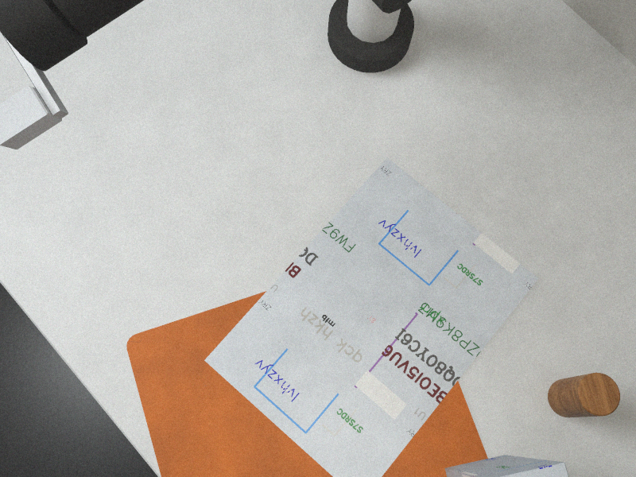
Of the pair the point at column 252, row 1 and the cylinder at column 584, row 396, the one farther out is the point at column 252, row 1.
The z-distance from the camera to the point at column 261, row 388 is 0.707 m.
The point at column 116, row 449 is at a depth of 1.561 m.
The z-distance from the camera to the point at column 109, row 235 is 0.747 m.
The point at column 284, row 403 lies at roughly 0.704 m from the camera.
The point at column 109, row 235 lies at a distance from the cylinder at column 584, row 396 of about 0.502 m.
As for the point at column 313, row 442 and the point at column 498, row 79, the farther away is the point at column 498, row 79.
